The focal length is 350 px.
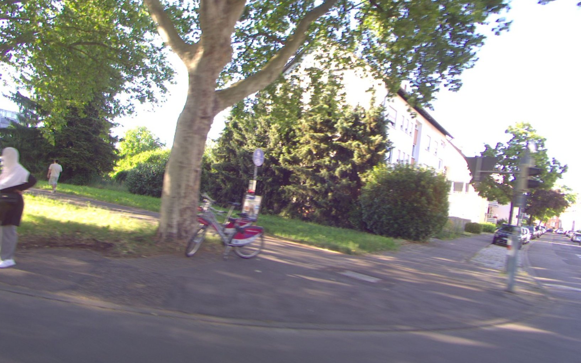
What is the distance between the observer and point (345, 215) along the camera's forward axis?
22.9m

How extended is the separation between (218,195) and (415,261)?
731 inches

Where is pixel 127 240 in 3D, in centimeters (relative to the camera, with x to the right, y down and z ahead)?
(-334, 117, 703)

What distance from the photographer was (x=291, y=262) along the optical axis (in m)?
7.71

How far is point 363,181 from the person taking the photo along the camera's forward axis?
67.2 ft

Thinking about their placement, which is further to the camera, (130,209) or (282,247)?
(130,209)

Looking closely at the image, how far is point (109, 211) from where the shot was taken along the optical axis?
1296 cm

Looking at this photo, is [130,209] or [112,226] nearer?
[112,226]

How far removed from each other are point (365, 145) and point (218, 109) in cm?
1488

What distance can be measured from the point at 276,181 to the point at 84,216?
14.9m

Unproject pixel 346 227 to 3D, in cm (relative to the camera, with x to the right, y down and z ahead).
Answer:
(322, 258, 2042)

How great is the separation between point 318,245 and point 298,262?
10.2ft

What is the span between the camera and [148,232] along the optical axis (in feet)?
24.2

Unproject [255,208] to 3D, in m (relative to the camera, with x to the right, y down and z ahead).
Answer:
(-1.23, 0.91, 12.19)

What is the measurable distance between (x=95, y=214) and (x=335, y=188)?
12855 mm

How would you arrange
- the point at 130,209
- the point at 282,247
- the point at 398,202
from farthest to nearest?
the point at 398,202, the point at 130,209, the point at 282,247

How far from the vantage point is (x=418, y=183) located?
17763mm

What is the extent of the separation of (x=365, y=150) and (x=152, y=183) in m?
18.3

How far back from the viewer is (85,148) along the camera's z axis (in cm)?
3500

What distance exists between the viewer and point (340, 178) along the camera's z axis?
21.4 meters

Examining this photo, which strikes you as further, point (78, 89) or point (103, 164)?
point (103, 164)

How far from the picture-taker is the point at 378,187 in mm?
18842

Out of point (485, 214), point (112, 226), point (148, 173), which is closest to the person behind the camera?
point (112, 226)
